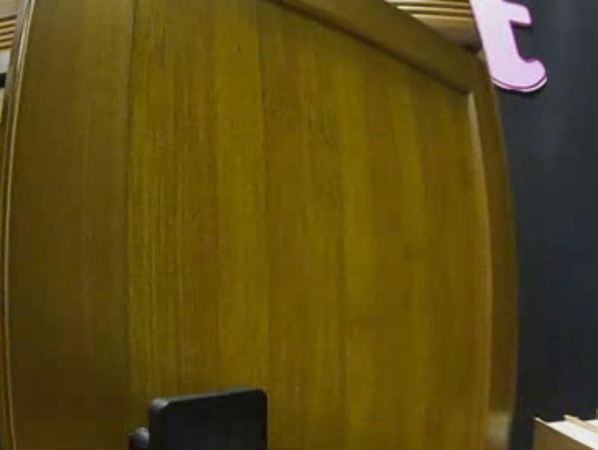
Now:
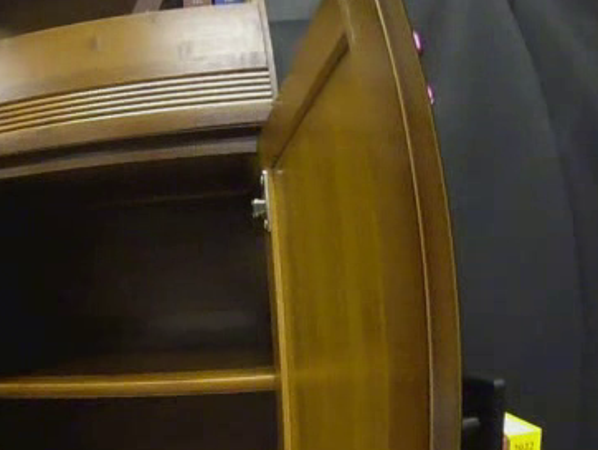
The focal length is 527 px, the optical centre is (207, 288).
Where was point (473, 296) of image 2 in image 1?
[586, 293]
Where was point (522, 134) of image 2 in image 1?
out of view
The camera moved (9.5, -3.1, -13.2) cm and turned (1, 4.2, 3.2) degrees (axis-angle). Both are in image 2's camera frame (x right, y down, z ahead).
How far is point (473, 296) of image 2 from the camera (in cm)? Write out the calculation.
In image 1: (586, 293)
Lens distortion: too large to triangulate
Depth ≈ 94.0 cm
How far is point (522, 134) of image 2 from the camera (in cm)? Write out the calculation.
In image 1: out of view, so can't triangulate
Depth ≈ 94.2 cm
